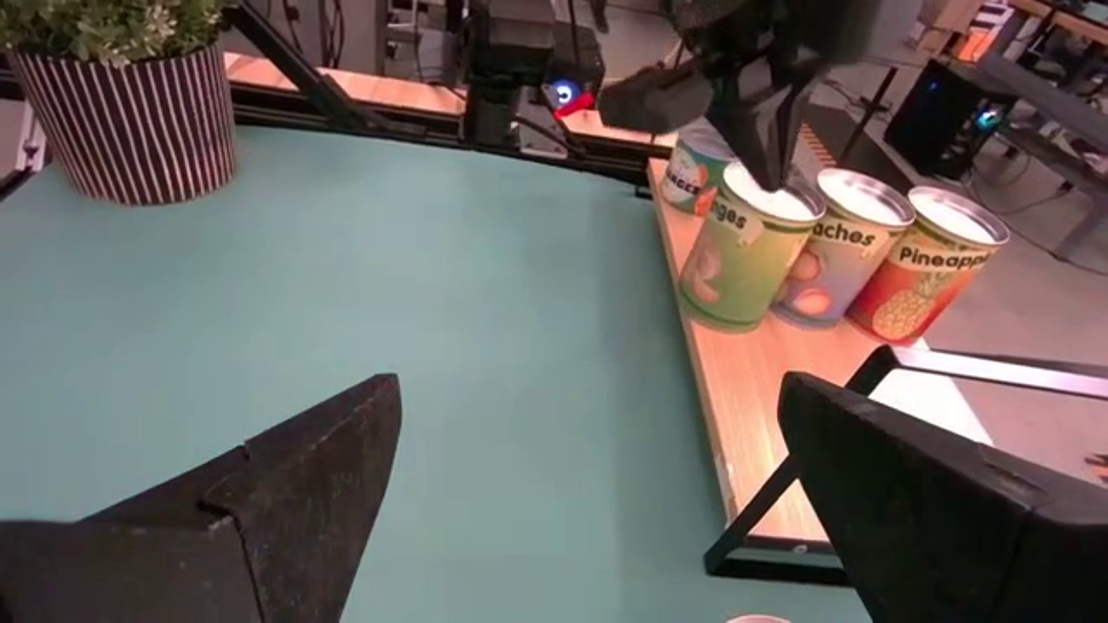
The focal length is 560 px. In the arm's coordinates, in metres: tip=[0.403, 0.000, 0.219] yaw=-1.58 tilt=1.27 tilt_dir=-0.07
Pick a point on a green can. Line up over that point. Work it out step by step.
Green can: pixel (741, 243)
Where the gripper would land: below the picture
Offset right in the picture ≈ 0.133 m
Offset up in the picture ≈ 0.241 m
Picture right, in the arm's axes = (cos(yaw), sin(yaw)) = (cos(-1.58), sin(-1.58)) = (-0.009, -1.000)
Picture up, in the arm's axes = (-sin(yaw), cos(yaw)) = (1.000, -0.009)
Move = offset right * picture right + offset up * picture up = 0.133 * (-0.009, -1.000) + 0.241 * (1.000, -0.009) = (0.240, -0.135) m
Target = tip + move = (0.403, 0.000) + (0.240, -0.135) = (0.643, -0.135) m
Distance to move = sqrt(0.240^2 + (-0.135)^2) = 0.275 m
Lined up before the move (within 0.02 m)? 0.275 >= 0.02, so no
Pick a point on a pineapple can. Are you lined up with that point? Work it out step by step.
Pineapple can: pixel (928, 260)
Where the gripper would land: below the picture
Offset right in the picture ≈ 0.269 m
Offset up in the picture ≈ 0.246 m
Picture right, in the arm's axes = (cos(yaw), sin(yaw)) = (cos(-1.58), sin(-1.58)) = (-0.009, -1.000)
Picture up, in the arm's axes = (-sin(yaw), cos(yaw)) = (1.000, -0.009)
Move = offset right * picture right + offset up * picture up = 0.269 * (-0.009, -1.000) + 0.246 * (1.000, -0.009) = (0.244, -0.271) m
Target = tip + move = (0.403, 0.000) + (0.244, -0.271) = (0.647, -0.271) m
Distance to move = sqrt(0.244^2 + (-0.271)^2) = 0.365 m
Lined up (within 0.02 m)? 0.365 >= 0.02, so no
